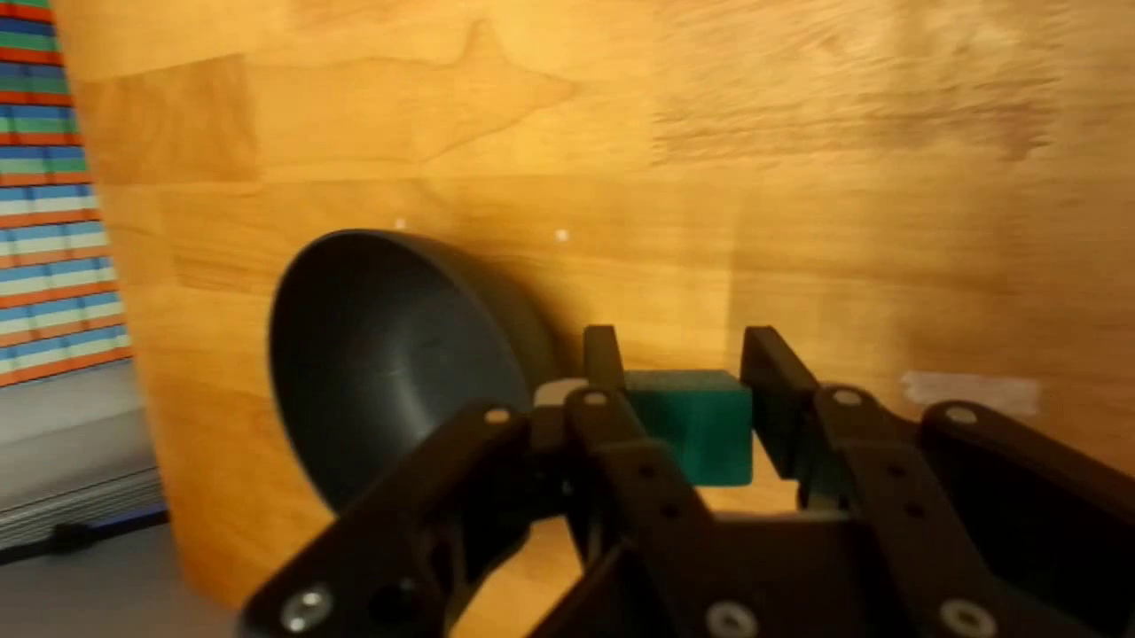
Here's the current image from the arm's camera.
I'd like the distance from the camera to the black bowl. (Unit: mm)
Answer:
376
